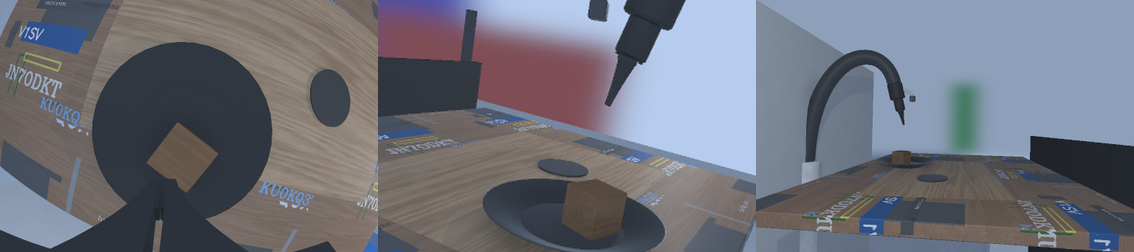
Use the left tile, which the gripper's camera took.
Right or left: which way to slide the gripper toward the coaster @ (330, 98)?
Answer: Pretty sure it's right.
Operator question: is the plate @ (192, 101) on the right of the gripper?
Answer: yes
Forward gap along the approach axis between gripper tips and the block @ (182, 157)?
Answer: About 10.8 centimeters.
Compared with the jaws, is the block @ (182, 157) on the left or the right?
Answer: That's right.
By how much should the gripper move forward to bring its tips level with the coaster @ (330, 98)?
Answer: Roughly 17.4 centimeters ahead of the tips.
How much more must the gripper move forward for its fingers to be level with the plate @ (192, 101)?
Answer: The plate @ (192, 101): 17.9 centimeters.
